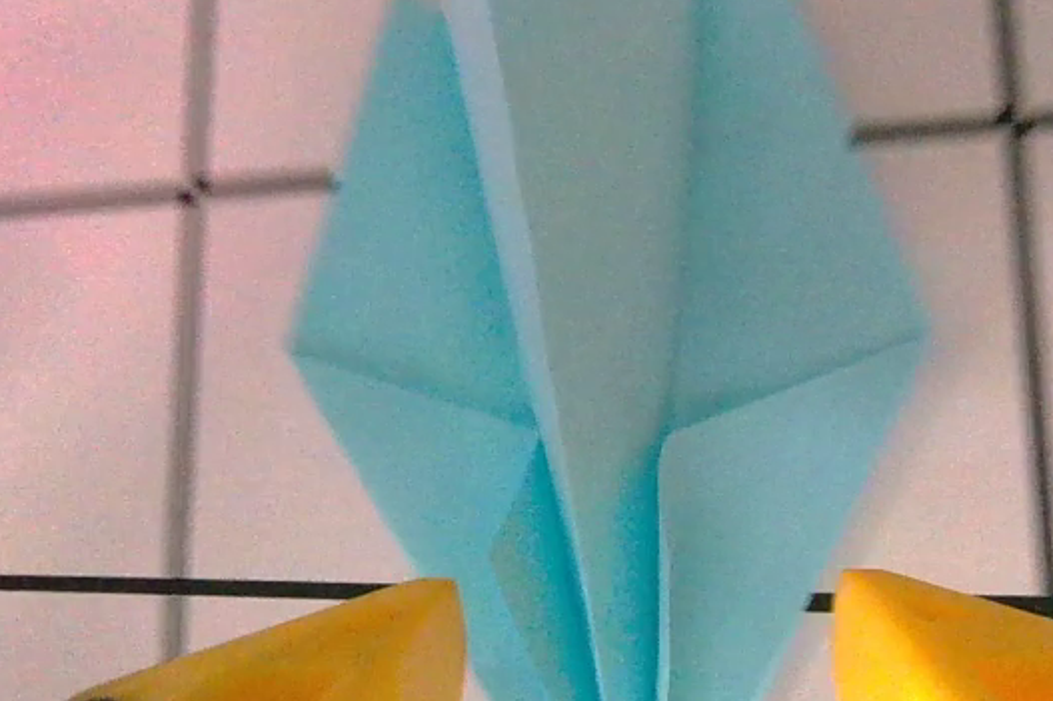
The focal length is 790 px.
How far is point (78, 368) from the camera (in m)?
0.205
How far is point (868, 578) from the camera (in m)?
0.085
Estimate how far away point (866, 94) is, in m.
0.175
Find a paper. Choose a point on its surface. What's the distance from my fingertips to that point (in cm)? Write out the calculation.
Where the fingertips would meet: at (644, 617), depth ≈ 9.3 cm
Paper: at (612, 326), depth ≈ 17.0 cm
Ahead = object depth - fingertip depth = 17.0 - 9.3 = 7.7 cm
Right of the fingertips ≈ -0.5 cm
Down from the fingertips ≈ -3.4 cm
Distance = sqrt(ahead^2 + right^2 + down^2) = sqrt(7.7^2 + (-0.5)^2 + (-3.4)^2) = 8.4 cm
